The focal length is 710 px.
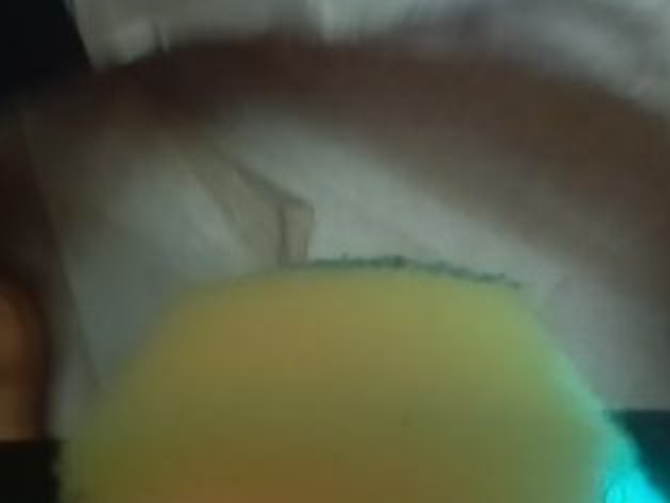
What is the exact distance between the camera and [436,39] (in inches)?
6.16

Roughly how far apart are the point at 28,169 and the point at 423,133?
0.295ft

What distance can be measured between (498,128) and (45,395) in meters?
0.118

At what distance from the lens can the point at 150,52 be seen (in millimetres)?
161

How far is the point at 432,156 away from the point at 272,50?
4.5 cm

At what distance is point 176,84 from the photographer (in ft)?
0.532

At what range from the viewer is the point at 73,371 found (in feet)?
0.528

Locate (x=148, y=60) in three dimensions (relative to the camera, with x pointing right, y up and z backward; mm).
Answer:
(-43, 44, -161)

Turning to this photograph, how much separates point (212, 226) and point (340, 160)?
1.34 inches

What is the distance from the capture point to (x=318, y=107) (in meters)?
0.165

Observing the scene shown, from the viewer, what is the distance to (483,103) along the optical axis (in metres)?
0.159

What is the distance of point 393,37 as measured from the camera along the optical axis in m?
0.157

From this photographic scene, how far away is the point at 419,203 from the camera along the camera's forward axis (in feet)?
0.565

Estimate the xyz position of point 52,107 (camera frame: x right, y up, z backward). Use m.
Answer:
(-0.064, 0.032, -0.158)

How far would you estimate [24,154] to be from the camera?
0.516ft

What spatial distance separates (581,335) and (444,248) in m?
0.044

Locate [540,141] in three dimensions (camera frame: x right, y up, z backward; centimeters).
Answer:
(4.8, 2.5, -16.1)
